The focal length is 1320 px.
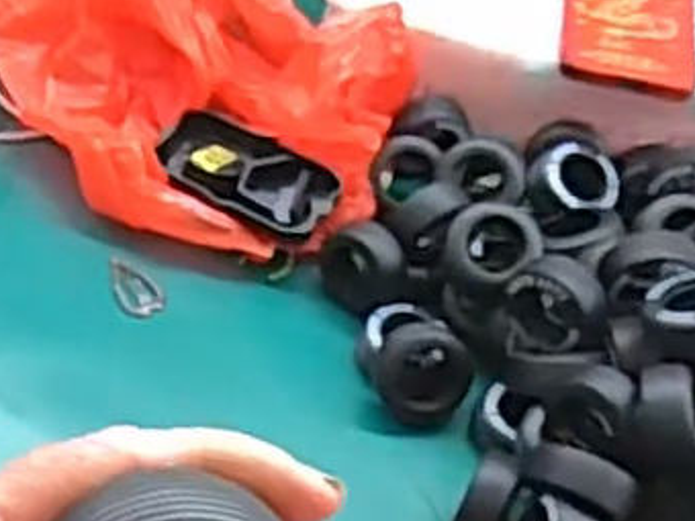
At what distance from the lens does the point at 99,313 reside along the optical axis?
28.78 inches

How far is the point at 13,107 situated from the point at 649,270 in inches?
14.47

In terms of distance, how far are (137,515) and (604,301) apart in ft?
1.680

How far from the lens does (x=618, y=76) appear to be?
82.0 centimetres

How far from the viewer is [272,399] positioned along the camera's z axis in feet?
2.394

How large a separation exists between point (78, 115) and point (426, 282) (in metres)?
0.229

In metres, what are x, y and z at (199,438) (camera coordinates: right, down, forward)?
(-0.025, 0.030, 0.226)

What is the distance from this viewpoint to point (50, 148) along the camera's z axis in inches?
31.25

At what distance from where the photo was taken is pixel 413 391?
72.0 centimetres

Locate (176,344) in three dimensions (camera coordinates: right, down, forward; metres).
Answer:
(-0.094, 0.046, 0.732)

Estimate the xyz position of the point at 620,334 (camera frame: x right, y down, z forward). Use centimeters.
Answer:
(13.3, 3.8, 70.3)

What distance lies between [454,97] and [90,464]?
2.186 feet

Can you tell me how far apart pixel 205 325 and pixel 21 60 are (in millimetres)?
211

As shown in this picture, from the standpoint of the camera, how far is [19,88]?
2.657ft

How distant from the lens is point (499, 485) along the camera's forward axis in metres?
0.651

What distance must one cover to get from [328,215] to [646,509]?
0.235 metres

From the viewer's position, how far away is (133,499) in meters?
0.217

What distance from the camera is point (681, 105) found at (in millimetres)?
845
